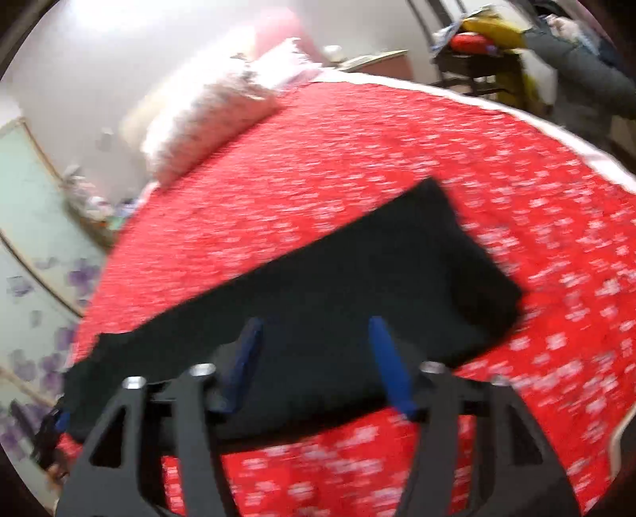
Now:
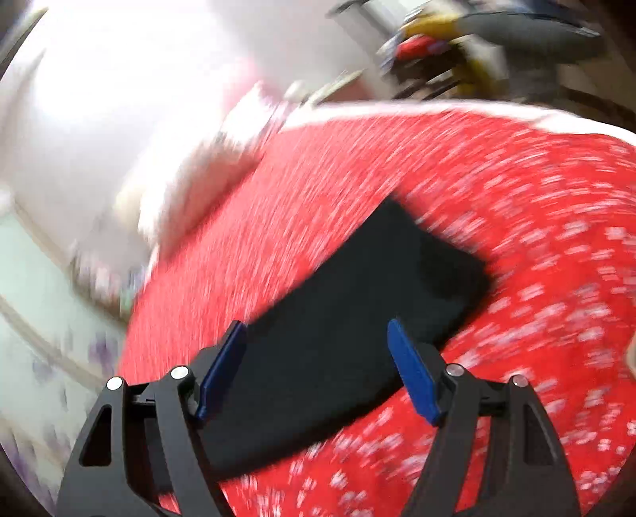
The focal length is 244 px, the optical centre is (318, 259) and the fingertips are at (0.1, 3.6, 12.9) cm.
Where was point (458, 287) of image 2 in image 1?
[484, 308]
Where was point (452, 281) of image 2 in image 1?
[479, 298]
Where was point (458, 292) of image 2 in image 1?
[483, 314]
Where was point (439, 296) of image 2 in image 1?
[461, 315]
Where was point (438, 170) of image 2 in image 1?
[480, 169]
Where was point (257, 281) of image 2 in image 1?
[253, 234]
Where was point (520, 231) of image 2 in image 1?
[558, 268]
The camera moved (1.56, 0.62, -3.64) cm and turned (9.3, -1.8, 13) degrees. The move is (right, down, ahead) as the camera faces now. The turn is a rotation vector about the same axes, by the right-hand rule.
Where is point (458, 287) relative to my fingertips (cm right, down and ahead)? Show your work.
In image 1: (484, 308)
Lens distortion: too large to triangulate
Estimated depth ~ 15.9 cm
Right of the camera ~ 10.3 cm
Down from the camera ~ 2.1 cm
From the fingertips = (right, down, depth) - fingertips = (10.3, 2.1, 15.9) - (0.1, 3.6, 12.9) = (10.2, -1.5, 3.0) cm
If I closed now, would that point be between the fingertips? no
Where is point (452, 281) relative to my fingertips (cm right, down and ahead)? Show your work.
In image 1: (479, 298)
Lens distortion: too large to triangulate
Estimated depth ~ 16.5 cm
Right of the camera ~ 10.2 cm
Down from the camera ~ 1.7 cm
From the fingertips = (right, down, depth) - fingertips = (10.2, 1.7, 16.5) - (0.1, 3.6, 12.9) = (10.1, -1.9, 3.6) cm
If I closed now, would that point be between the fingertips? no
